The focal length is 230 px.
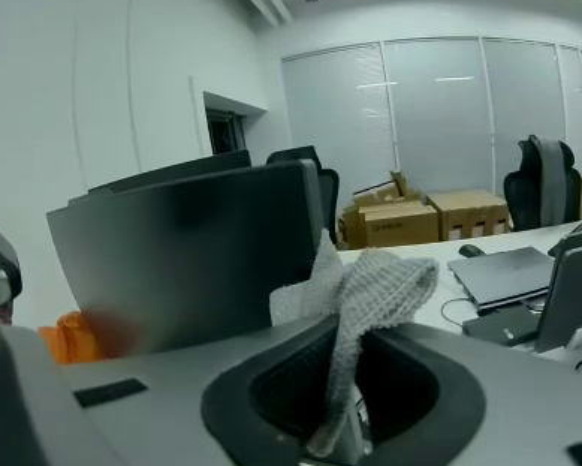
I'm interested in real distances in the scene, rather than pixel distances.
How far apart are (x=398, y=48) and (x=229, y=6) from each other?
6.090 ft

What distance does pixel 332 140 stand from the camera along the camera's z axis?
2.431 m

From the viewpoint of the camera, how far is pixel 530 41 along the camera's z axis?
112.7 cm

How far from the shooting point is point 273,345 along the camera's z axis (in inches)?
3.21

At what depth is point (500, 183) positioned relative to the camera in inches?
75.49

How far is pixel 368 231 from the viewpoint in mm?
1950

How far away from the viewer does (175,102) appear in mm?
1302

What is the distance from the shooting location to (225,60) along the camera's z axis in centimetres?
172.5

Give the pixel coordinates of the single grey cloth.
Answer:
(370,285)

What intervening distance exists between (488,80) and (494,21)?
792mm

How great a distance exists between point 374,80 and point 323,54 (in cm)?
66.5

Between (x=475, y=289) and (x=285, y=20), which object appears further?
(x=285, y=20)

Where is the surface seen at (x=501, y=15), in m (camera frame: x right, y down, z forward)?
(2.280, -2.510, 1.159)

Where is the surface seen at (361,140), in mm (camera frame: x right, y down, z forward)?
(763, -1044, 2325)

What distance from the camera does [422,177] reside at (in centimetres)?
224.1

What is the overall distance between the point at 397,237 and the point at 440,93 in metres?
1.698

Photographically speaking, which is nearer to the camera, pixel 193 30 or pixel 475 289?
pixel 475 289

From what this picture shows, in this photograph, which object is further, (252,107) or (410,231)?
(252,107)
